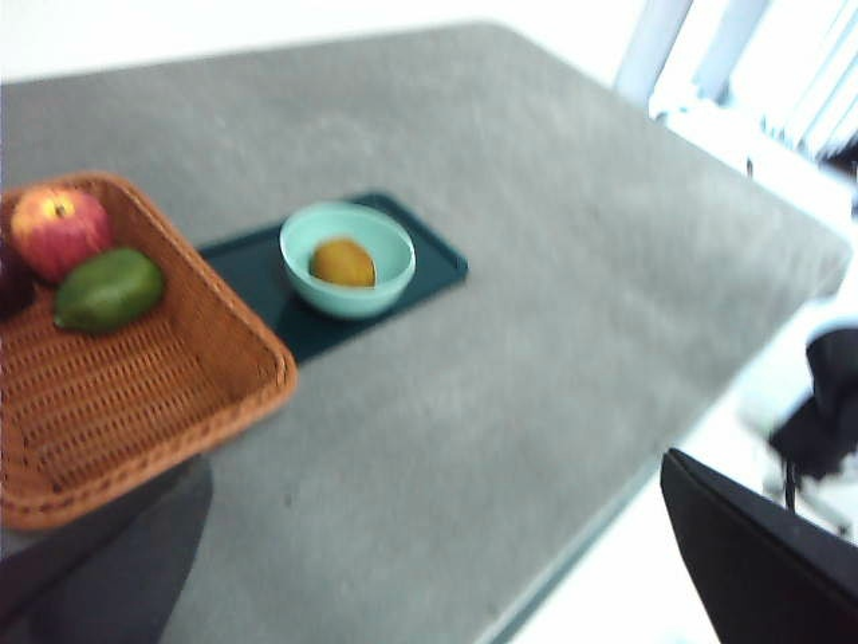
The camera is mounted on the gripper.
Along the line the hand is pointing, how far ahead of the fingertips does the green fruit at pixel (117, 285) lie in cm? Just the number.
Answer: 33.2
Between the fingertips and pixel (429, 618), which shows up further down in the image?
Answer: pixel (429, 618)
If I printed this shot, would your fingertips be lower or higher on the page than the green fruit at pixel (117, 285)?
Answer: lower
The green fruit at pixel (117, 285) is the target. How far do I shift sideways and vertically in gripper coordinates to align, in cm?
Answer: 24.1 to the left; 6.2 down
